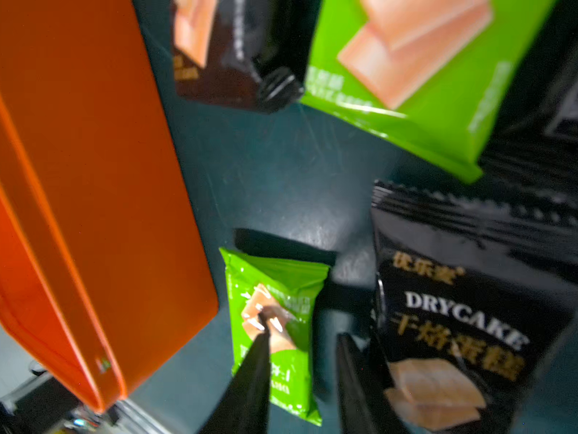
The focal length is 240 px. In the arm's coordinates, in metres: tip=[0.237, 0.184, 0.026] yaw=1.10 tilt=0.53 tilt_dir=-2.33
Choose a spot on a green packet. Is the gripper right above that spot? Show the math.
Green packet: pixel (282, 286)
Going straight down, the gripper lands at: (298, 346)
Error right in the image ≈ -0.006 m
Error up in the image ≈ 0.024 m
Image right, in the arm's axes = (cos(yaw), sin(yaw)) = (cos(1.10), sin(1.10)) = (0.454, 0.891)
Image up, in the arm's axes = (-sin(yaw), cos(yaw)) = (-0.891, 0.454)
Move = error right · image right + error up · image up = -0.006 · (0.454, 0.891) + 0.024 · (-0.891, 0.454) = (-0.024, 0.006) m
Goal = tip + move = (0.237, 0.184) + (-0.024, 0.006) = (0.213, 0.190) m
Distance to move = √((-0.024)² + 0.006²) = 0.025 m
Lined up (within 0.02 m)? 0.025 ≥ 0.02, so no
